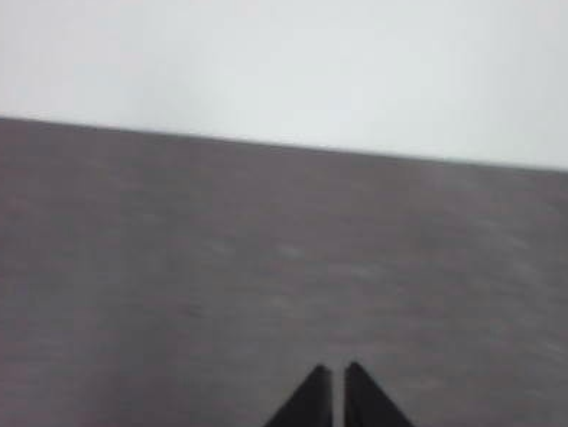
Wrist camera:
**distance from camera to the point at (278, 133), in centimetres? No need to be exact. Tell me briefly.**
The camera is separated from the point at (278, 133) by 80cm.

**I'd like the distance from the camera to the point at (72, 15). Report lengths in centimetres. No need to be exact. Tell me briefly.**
The point at (72, 15) has a depth from the camera of 69cm.

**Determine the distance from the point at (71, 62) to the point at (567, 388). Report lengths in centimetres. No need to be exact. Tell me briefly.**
Going straight from the point at (71, 62) to the point at (567, 388) covers 59cm.

